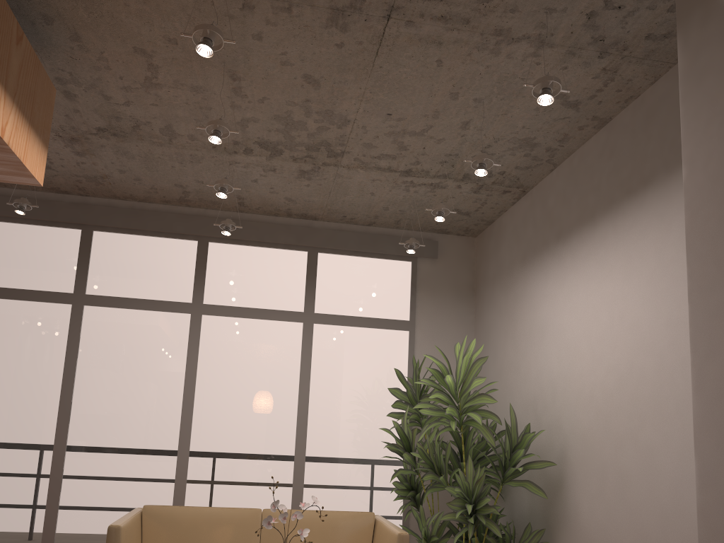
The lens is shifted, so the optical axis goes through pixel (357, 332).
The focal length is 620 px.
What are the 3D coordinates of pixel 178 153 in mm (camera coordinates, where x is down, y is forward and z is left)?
(-1345, 4688, 1343)

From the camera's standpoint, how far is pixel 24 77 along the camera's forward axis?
3042 mm

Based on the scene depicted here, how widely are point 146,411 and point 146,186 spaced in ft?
6.39

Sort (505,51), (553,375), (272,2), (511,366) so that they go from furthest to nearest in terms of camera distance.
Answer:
(511,366)
(553,375)
(505,51)
(272,2)

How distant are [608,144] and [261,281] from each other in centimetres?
319

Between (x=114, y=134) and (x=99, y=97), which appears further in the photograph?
(x=114, y=134)

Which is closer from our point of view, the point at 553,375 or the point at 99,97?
the point at 99,97

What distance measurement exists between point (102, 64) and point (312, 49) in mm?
1250

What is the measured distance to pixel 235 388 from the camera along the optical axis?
562 cm

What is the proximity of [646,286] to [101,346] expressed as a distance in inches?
172

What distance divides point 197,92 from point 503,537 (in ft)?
12.1

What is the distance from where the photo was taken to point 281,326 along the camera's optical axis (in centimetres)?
578

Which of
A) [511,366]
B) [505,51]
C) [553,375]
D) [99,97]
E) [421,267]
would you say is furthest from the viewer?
[421,267]

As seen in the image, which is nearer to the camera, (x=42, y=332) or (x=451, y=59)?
(x=451, y=59)

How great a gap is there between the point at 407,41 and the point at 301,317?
302 cm

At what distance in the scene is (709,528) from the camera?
1.86 meters

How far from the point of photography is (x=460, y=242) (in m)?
6.22

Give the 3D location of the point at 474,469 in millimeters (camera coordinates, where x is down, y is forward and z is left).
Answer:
(1031, 4695, -882)

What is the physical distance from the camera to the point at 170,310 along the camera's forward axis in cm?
563

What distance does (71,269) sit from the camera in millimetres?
5546

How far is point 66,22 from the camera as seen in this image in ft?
10.6

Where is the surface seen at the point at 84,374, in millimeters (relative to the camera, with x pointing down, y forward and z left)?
(367, 5426, 2374)

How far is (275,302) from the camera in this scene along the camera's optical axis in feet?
19.0
